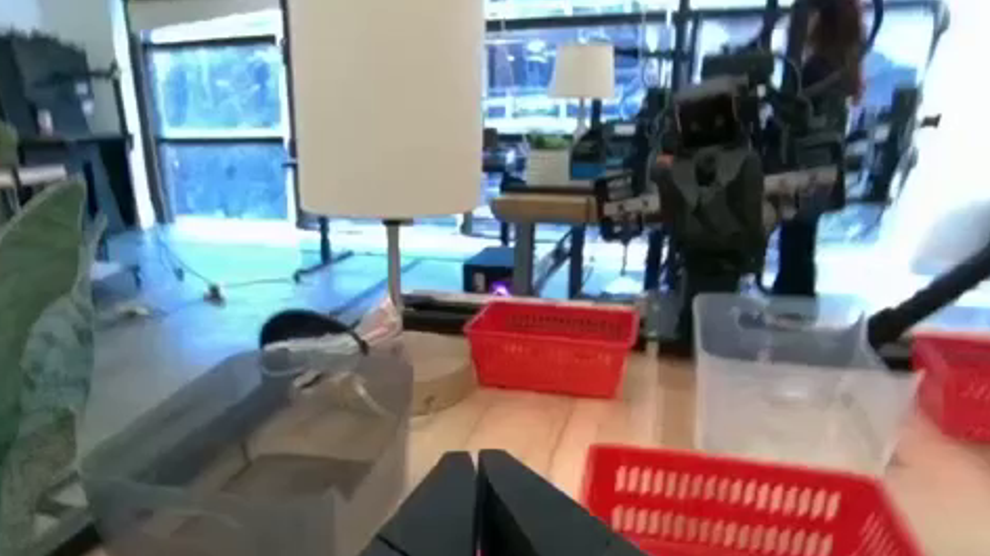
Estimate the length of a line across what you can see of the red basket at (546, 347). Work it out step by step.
Actual size: about 13.9 cm
Edge pixels: (471, 341), (628, 354)
Size in pixels = sqrt((628 - 471)^2 + (354 - 341)^2) = 158 px
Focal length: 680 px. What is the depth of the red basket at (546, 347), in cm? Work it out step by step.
Distance from the camera = focal length * actual size / size in pixels = 680 * 13.9 / 158 = 59.8 cm
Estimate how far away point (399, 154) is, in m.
0.518
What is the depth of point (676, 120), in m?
0.551
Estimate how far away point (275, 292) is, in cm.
443.7
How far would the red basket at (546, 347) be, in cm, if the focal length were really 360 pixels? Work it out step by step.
Distance from the camera = focal length * actual size / size in pixels = 360 * 13.9 / 158 = 31.7 cm
